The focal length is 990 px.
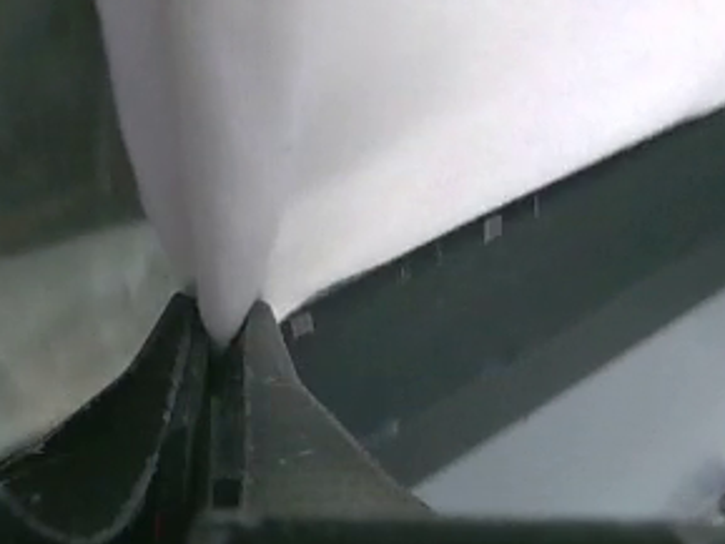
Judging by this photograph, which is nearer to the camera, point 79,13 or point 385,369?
point 79,13

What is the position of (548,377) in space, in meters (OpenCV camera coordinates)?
(0.058, 0.033, 0.322)

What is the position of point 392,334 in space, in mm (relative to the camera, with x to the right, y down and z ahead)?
(7, 15, 237)

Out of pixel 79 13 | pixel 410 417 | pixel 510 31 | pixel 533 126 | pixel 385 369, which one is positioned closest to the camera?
pixel 79 13

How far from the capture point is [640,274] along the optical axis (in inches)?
12.13

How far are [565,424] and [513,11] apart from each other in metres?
0.23

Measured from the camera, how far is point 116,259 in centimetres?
16.2

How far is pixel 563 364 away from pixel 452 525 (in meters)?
0.30

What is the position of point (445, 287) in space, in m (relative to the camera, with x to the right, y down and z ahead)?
(0.019, 0.003, 0.238)

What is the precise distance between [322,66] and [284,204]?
0.03m

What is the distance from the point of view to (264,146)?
15.4 centimetres

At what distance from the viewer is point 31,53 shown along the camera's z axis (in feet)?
0.40

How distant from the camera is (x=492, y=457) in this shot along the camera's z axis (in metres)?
0.35

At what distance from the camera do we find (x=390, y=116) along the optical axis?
0.578 feet

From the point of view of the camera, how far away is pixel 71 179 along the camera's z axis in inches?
5.63

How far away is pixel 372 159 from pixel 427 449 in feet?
0.46

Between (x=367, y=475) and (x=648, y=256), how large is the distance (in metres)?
0.23

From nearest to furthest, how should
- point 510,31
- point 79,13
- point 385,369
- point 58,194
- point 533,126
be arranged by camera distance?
point 79,13 → point 58,194 → point 510,31 → point 533,126 → point 385,369

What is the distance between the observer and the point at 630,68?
215 mm

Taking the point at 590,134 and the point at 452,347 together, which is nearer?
the point at 590,134

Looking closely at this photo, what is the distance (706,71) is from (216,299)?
0.15 m

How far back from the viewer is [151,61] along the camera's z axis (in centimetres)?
13.2

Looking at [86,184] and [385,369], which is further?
[385,369]
